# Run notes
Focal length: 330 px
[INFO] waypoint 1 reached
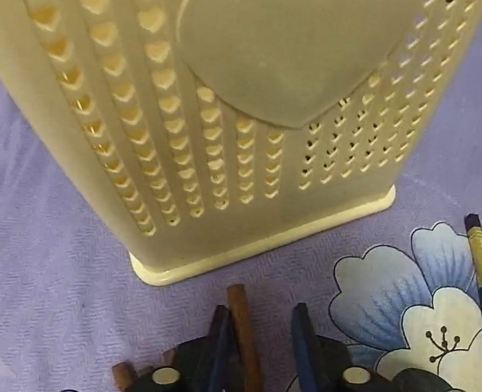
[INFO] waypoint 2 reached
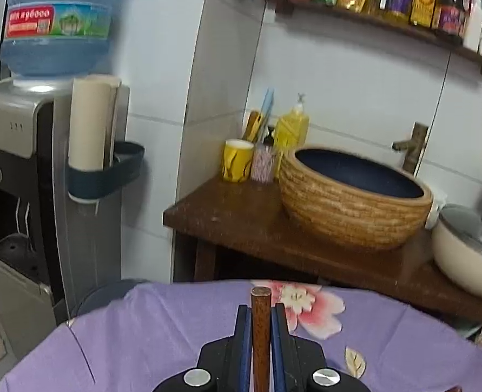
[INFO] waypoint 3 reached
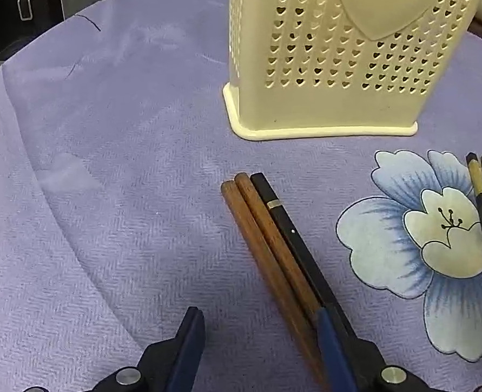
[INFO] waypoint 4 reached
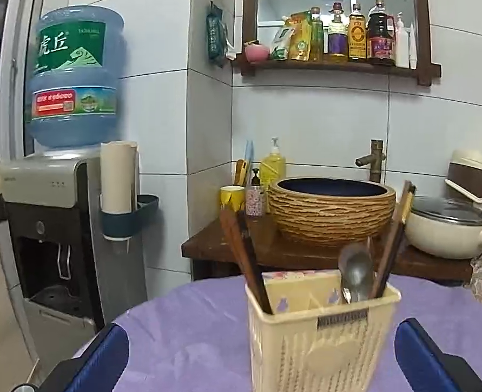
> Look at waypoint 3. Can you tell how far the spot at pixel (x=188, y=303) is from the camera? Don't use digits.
Five inches
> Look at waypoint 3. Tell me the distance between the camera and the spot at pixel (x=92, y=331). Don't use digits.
Five inches
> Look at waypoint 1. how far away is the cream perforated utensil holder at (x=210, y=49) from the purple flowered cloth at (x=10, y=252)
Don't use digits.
Six inches
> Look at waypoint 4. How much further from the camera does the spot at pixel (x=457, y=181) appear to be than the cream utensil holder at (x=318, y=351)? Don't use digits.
Twenty-six inches
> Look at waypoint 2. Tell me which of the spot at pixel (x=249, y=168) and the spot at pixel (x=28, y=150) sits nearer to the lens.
The spot at pixel (x=28, y=150)
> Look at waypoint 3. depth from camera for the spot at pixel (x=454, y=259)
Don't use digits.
Six inches
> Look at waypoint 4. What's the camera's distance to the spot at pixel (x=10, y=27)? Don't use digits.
Twenty-nine inches
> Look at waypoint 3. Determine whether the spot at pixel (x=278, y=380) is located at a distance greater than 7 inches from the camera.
No
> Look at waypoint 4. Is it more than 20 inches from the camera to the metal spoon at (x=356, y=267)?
No
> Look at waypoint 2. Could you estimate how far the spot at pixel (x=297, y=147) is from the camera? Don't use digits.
Thirty-three inches
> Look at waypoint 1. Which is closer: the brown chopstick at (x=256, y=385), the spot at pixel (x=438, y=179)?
The brown chopstick at (x=256, y=385)
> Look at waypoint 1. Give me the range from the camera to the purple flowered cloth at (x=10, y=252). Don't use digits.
Six inches
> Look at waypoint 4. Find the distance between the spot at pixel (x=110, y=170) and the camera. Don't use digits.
Twenty-nine inches
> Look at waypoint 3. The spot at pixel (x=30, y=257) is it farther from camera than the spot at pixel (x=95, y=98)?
No
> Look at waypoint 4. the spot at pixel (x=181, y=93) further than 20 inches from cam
Yes
